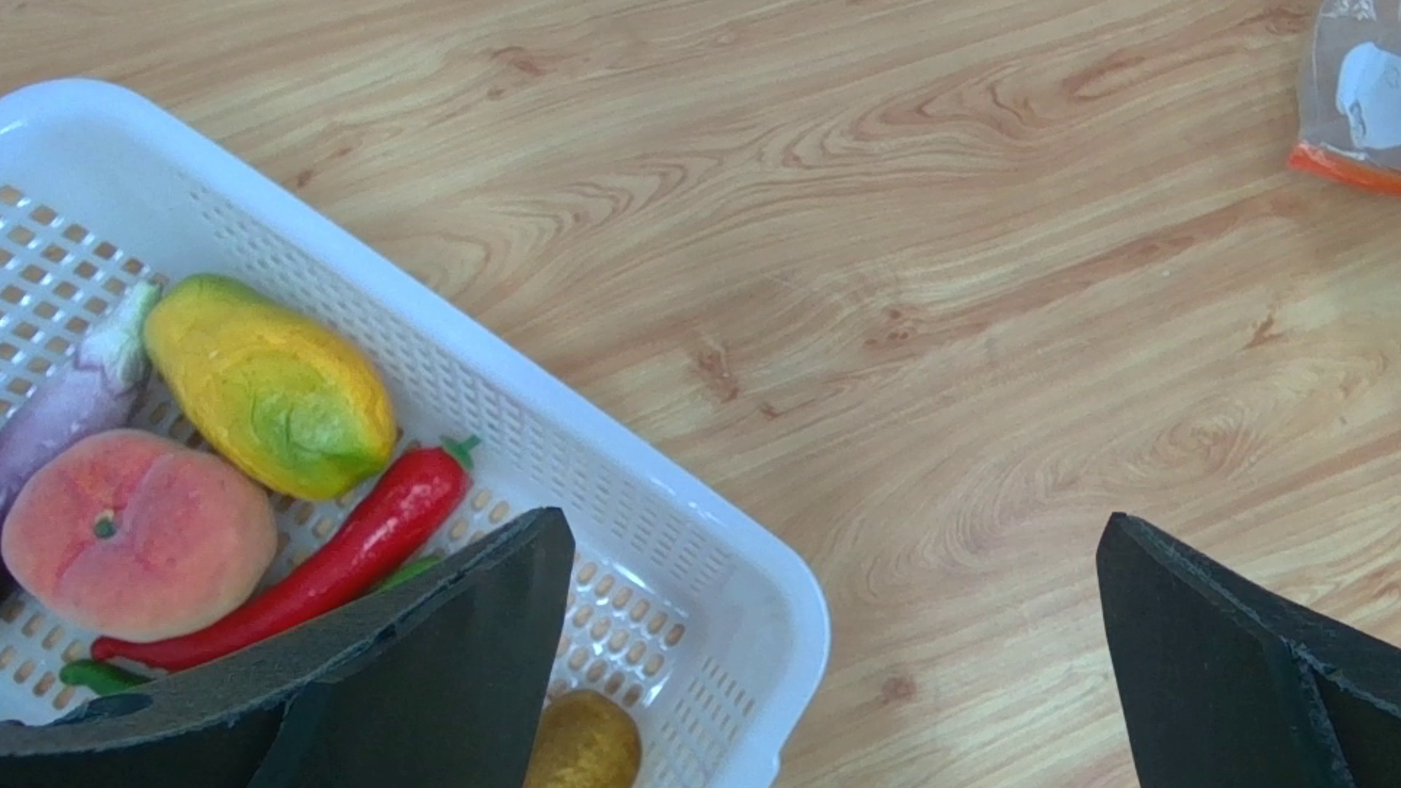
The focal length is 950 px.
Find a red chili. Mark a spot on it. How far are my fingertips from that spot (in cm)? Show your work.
Where the fingertips would meet: pixel (833, 539), depth ≈ 14.9 cm
Red chili: pixel (422, 487), depth ≈ 38.4 cm
Ahead = object depth − fingertip depth = 38.4 − 14.9 = 23.5 cm
Right of the fingertips ≈ -16.9 cm
Down from the fingertips ≈ 0.9 cm
Straight-line distance = √(ahead² + right² + down²) = √(23.5² + (-16.9)² + 0.9²) = 29.0 cm
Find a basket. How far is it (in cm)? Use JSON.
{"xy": [79, 197], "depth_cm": 34.9}
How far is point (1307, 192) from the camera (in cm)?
50.6
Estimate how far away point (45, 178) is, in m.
0.337
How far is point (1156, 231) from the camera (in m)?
0.489
